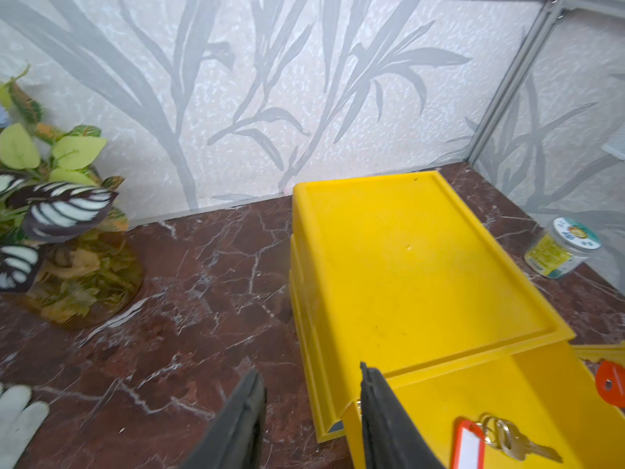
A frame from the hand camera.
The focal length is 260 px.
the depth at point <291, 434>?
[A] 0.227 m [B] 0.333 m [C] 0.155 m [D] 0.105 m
B
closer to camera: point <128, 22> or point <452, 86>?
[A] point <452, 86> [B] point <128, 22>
B
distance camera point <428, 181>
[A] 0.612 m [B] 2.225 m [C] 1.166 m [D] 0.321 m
D
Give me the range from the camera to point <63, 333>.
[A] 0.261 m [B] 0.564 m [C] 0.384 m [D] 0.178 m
C
